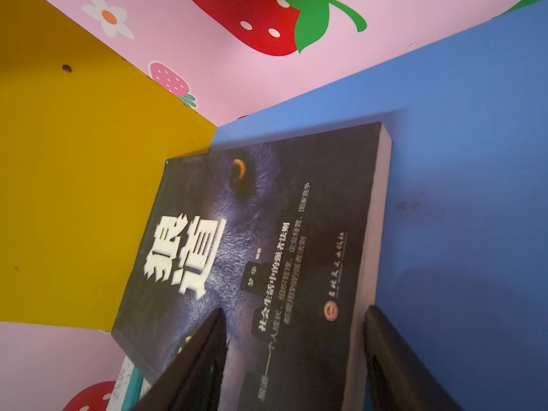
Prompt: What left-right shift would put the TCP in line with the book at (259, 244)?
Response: left by 1.7 centimeters

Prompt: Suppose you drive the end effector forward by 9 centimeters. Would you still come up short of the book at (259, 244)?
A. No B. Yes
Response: A. No

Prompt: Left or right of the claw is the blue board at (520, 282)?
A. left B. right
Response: B. right

